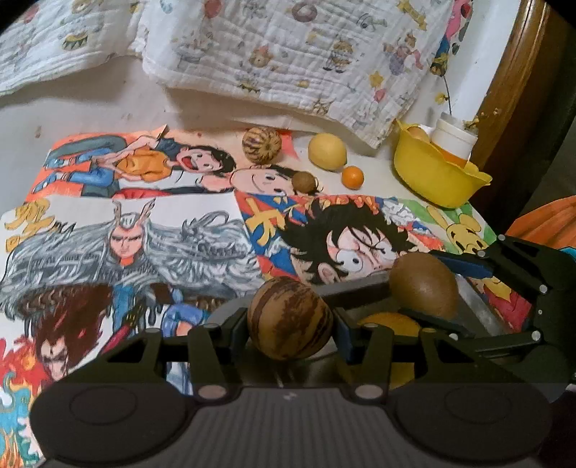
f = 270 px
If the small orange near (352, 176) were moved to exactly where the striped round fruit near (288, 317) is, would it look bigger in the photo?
Yes.
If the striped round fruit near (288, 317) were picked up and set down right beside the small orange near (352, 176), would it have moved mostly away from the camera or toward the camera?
Away from the camera.
